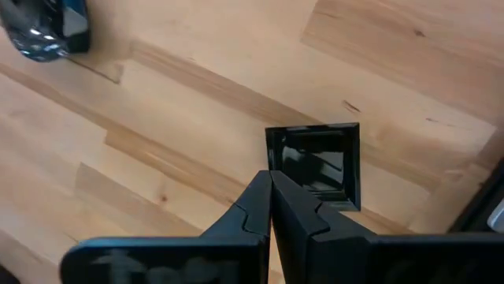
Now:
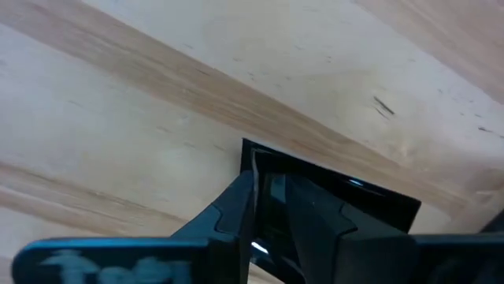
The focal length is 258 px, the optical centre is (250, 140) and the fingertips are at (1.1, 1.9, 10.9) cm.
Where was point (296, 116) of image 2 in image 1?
[296, 113]
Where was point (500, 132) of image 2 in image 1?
[445, 122]
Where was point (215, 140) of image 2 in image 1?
[250, 127]
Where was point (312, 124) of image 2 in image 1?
[307, 118]
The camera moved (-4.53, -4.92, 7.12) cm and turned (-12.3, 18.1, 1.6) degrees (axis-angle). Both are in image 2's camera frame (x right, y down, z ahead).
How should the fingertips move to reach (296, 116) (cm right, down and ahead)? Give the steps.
Match in image 1: (296, 113)
Lens distortion: small
Without the rotation = (296, 113) rotated by (12.3, -18.1, -1.6) degrees = (212, 54)
Shift in x = 212 - 296 = -84 px
Pixels from centre = 212 - 250 = -38 px
Depth = (focal length · move right - pixels from centre · move ahead) / shift = (258 · (-4.53) - (-38) · 7.12) / (-84) = (-1168.74 - (-270.56)) / (-84) = -898.18 / (-84) = 10.7 cm
Right of the camera = (x - centre x) · depth / focal length = (296 - 250) · 10.7 / 258 = 1.9 cm
Down from the camera = (y - centre y) · depth / focal length = (116 - 140) · 10.7 / 258 = -1.0 cm
From the fingertips = (right, down, depth) - fingertips = (1.9, -1.0, 10.7) - (1.1, 1.9, 10.9) = (0.8, -2.9, -0.2) cm
If I closed now, would that point be between the fingertips? no
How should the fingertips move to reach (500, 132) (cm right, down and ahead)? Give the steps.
Match in image 1: (445, 122)
Lens distortion: small
Without the rotation = (445, 122) rotated by (12.3, -18.1, -1.6) degrees = (342, 68)
Shift in x = 342 - 500 = -158 px
Pixels from centre = 342 - 250 = 92 px
Depth = (focal length · move right - pixels from centre · move ahead) / shift = (258 · (-4.53) - 92 · 7.12) / (-158) = (-1168.74 - 655.04) / (-158) = -1823.78 / (-158) = 11.5 cm
Right of the camera ≈ 11.3 cm
Down from the camera ≈ -0.3 cm
From the fingertips = (right, down, depth) - fingertips = (11.3, -0.3, 11.5) - (1.1, 1.9, 10.9) = (10.2, -2.2, 0.6) cm
If I closed now, would that point be between the fingertips? no
